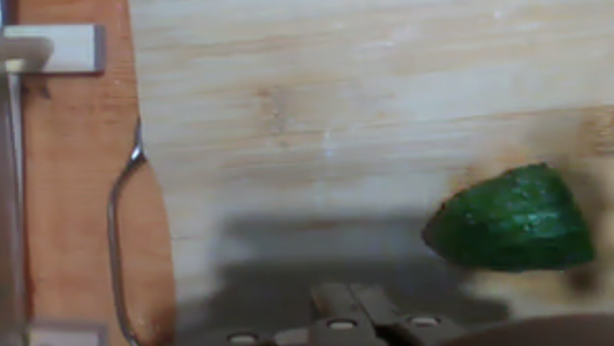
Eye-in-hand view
The cucumber at (506, 229) length, in centimeters? No need to be exact. 5 centimetres
How wide should I open the fingers to get around the cucumber at (506, 229), in centimeters? No need to be exact. 3 centimetres
